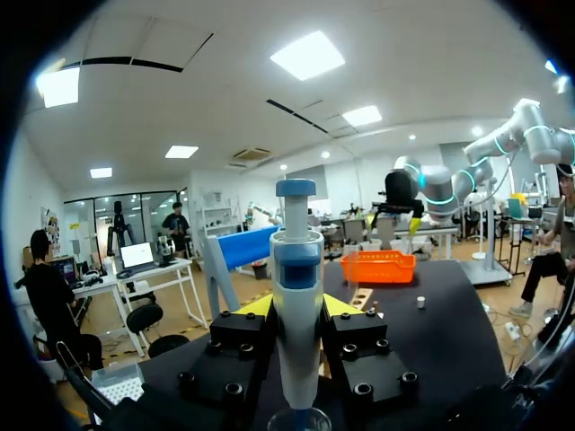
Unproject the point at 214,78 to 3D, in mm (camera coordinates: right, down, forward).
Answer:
(-904, -1609, 1492)

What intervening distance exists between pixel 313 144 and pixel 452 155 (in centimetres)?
395.9

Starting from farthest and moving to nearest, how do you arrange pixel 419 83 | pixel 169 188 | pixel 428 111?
1. pixel 169 188
2. pixel 428 111
3. pixel 419 83

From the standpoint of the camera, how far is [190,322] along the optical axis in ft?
5.653

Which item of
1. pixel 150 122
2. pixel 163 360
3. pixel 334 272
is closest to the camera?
pixel 163 360

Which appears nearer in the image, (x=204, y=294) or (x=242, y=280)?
(x=204, y=294)

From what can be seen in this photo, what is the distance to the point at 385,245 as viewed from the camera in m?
3.775

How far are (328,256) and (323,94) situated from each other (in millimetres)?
2354

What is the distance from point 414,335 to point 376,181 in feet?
17.332

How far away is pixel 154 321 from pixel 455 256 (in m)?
4.099

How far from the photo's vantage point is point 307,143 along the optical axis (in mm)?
4103

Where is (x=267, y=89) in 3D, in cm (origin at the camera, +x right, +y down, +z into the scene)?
(-36.5, -169.3, 192.9)

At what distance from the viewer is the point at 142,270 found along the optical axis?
1.266 meters

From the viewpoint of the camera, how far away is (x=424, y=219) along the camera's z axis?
2085 millimetres

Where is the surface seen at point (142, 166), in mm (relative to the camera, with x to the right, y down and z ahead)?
(-3540, -1338, 3171)

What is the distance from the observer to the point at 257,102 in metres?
2.202

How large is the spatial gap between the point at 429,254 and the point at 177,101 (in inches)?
151.41

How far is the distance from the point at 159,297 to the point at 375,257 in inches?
128.15

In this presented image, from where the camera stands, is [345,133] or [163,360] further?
[345,133]

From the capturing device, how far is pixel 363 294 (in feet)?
1.359

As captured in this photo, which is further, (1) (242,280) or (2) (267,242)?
(1) (242,280)

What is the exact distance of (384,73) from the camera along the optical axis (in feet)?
5.288

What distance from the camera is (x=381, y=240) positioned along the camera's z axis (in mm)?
3828
